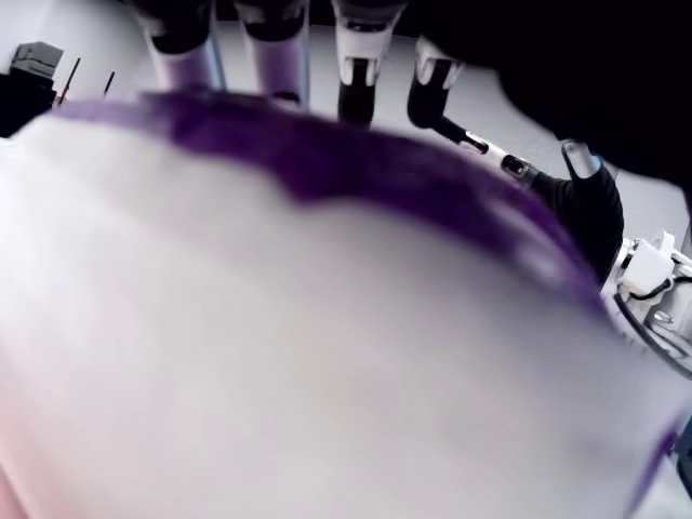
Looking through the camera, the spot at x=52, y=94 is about 3622 mm away.
